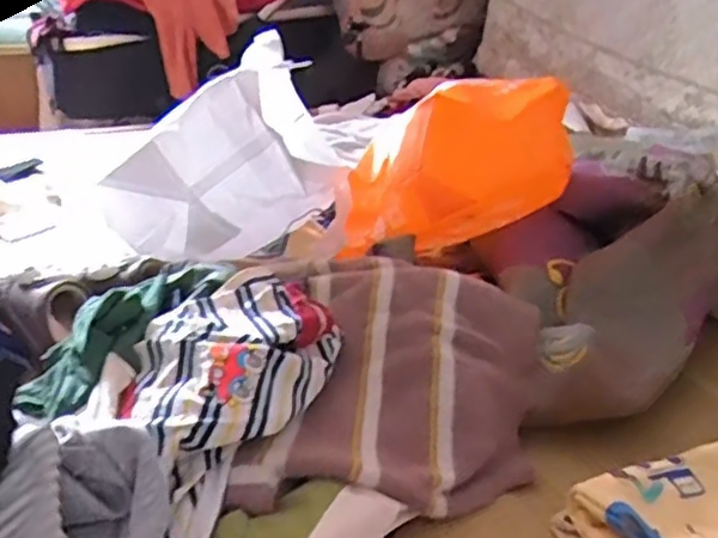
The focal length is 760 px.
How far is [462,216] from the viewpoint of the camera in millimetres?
899

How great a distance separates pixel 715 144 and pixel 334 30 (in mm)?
1079

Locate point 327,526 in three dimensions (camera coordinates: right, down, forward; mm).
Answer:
(-23, 191, 561)

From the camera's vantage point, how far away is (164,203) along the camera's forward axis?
88.5 cm

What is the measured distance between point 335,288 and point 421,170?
8.11 inches

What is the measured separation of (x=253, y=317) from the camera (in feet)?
2.265

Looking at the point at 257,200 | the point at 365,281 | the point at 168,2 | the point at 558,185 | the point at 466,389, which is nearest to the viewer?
the point at 466,389

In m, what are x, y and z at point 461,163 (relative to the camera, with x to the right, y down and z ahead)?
(0.124, -0.129, 0.922)

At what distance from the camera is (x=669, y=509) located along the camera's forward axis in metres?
0.640

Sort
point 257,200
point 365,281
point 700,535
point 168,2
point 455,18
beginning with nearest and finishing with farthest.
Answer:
point 700,535 → point 365,281 → point 257,200 → point 168,2 → point 455,18

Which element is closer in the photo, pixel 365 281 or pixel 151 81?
pixel 365 281

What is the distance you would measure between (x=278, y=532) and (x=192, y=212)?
1.388ft

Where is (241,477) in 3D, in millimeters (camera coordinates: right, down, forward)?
(-93, 165, 600)

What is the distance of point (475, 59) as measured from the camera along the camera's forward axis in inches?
81.32

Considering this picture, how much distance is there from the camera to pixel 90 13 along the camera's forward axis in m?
1.865

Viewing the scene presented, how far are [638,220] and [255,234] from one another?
0.512 m

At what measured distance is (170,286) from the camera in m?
0.764

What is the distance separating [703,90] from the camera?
145.0 centimetres

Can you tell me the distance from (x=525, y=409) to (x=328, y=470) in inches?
9.33

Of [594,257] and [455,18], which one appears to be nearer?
[594,257]

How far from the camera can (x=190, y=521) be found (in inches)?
22.38

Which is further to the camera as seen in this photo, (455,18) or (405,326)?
(455,18)

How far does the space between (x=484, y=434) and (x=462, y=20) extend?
5.229ft
